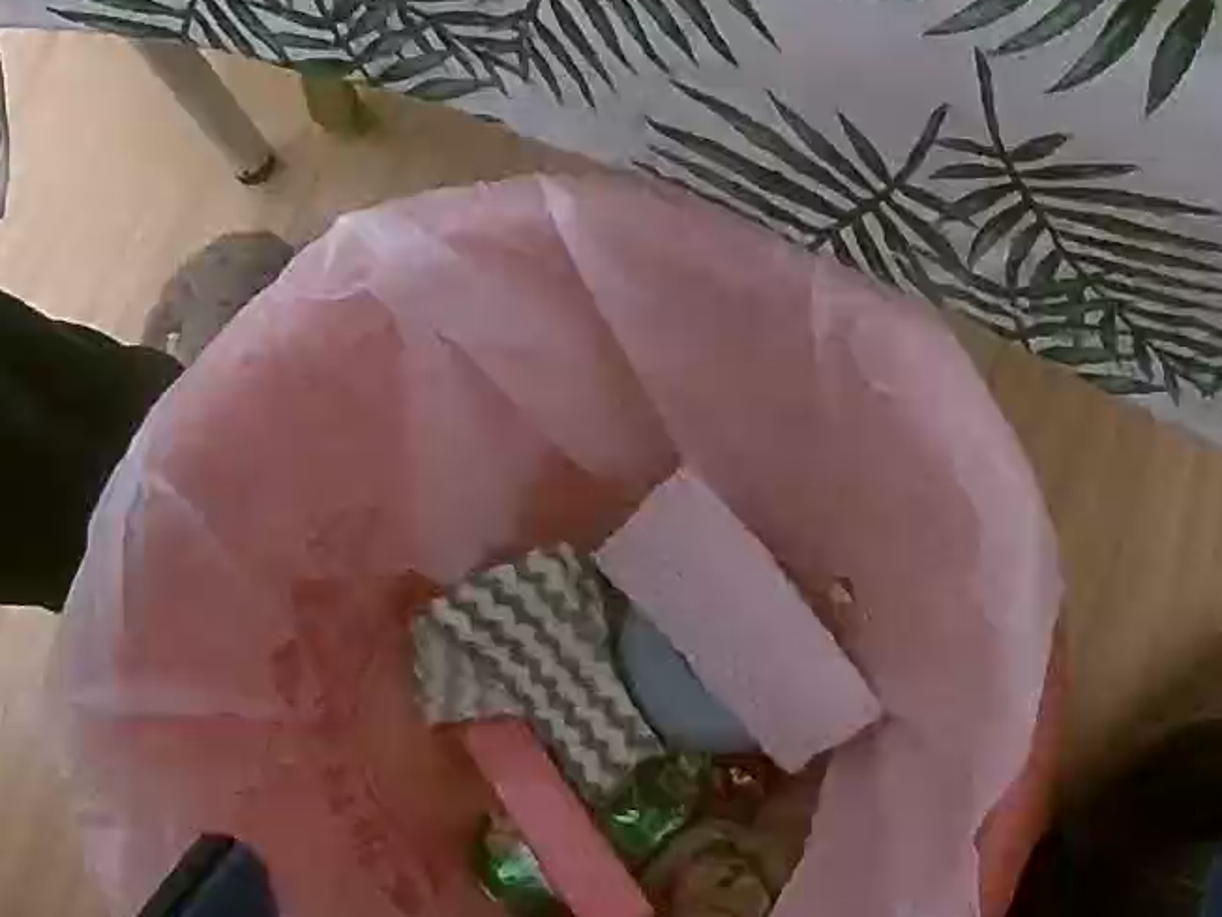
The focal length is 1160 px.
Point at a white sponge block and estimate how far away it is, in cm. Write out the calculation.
Position in the image: (733, 619)
Edges: (639, 507), (841, 744)
Span in pixels = sqrt((841 - 639)^2 + (744 - 507)^2) = 311 px
True span: about 13.0 cm
Depth = focal length * true span / span in pixels = 1160 * 13.0 / 311 = 48.5 cm
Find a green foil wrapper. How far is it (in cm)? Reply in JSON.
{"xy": [641, 797], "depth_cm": 50.9}
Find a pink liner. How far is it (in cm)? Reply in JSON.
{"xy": [368, 447], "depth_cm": 41.9}
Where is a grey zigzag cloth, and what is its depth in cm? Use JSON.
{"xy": [520, 661], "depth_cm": 50.8}
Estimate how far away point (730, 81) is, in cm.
26.3
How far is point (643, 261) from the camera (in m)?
0.363
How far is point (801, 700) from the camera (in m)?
0.476
